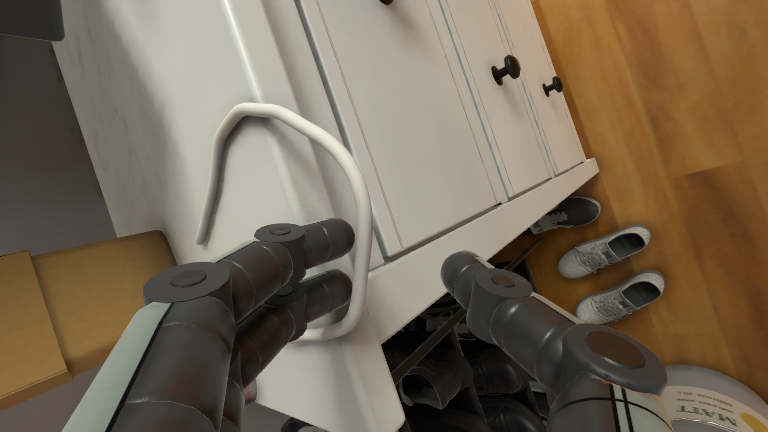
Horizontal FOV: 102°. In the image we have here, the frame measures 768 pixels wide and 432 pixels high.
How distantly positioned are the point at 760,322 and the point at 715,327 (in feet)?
0.254

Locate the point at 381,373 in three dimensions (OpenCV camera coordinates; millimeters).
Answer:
(-1, 77, 152)

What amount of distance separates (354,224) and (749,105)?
95.4cm

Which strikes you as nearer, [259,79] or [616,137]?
[259,79]

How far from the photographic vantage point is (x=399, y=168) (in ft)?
0.783

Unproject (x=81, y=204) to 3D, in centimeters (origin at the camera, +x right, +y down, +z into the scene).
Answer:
(-53.9, -2.0, 55.6)

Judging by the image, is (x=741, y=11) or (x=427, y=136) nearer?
(x=427, y=136)

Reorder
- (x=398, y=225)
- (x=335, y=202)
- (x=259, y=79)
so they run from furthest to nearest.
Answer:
(x=398, y=225)
(x=335, y=202)
(x=259, y=79)

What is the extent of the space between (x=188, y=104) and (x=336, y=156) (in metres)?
0.144

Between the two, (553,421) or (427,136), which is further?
(427,136)

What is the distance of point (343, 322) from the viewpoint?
0.419 ft

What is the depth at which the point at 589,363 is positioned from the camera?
70 mm

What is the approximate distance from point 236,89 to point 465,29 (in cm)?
36.3

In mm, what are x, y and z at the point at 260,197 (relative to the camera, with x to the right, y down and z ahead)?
(-64, -10, 161)

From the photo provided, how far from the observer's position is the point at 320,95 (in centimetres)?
20.3

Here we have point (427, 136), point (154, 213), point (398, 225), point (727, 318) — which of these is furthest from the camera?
point (727, 318)

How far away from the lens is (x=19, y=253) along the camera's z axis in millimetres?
226

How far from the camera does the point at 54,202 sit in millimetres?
533

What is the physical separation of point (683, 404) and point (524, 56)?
846 mm

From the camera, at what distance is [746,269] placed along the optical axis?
28.29 inches

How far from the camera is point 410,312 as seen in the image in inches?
8.19

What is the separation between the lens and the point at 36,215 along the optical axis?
0.515 meters

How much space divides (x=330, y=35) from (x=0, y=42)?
0.716 meters
